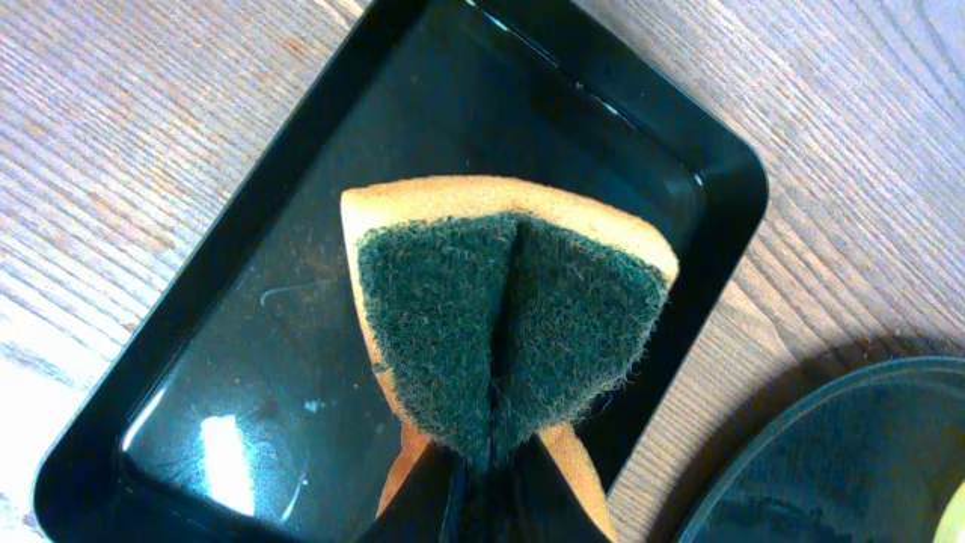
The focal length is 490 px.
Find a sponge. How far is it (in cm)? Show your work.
Location: (514, 278)
Edges: (365, 338), (667, 289)
Apparent size = √((667 - 365)² + (338 - 289)²) = 306 px
True size ≈ 4.6 cm
Distance = focal length · true size / apparent size = 490 · 4.6 / 306 = 7.4 cm
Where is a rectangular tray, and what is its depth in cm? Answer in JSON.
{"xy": [229, 442], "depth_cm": 20.7}
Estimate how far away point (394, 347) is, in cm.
7.2
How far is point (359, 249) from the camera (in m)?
0.070
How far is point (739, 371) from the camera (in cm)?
26.5
